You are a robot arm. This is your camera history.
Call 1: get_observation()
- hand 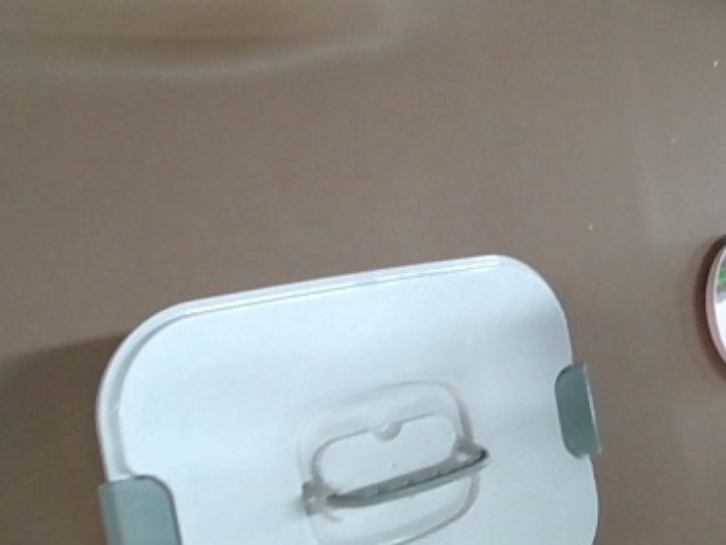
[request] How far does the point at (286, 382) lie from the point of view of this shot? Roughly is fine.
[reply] 18 inches.
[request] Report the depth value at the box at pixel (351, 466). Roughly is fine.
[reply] 18 inches.
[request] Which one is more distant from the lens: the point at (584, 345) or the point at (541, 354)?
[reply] The point at (584, 345).
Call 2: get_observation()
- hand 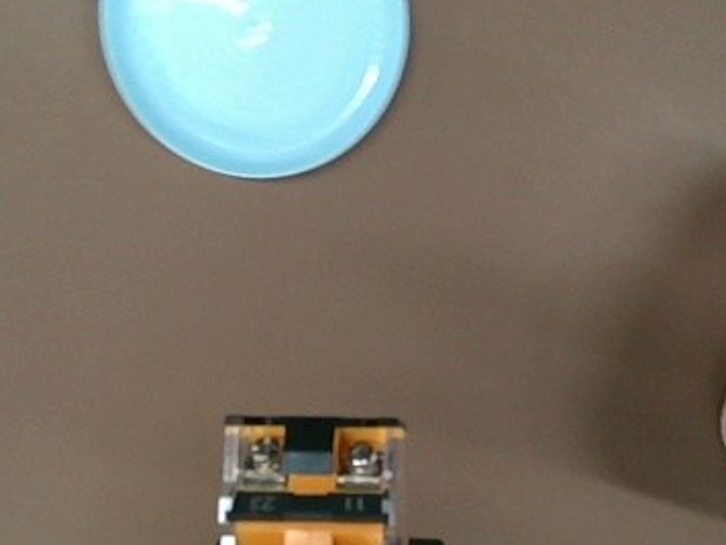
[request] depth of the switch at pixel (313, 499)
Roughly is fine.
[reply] 5 inches.
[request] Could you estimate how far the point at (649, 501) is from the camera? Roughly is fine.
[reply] 24 inches.
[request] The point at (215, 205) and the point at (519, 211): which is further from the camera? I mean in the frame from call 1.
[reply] The point at (519, 211).
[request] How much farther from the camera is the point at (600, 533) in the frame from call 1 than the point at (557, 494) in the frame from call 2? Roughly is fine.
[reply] 6 inches.
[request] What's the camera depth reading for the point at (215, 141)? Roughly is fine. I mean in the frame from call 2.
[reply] 20 inches.
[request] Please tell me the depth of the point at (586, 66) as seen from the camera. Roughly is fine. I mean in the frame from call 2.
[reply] 21 inches.
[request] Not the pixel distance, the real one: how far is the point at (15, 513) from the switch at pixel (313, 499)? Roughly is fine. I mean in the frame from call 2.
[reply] 20 inches.
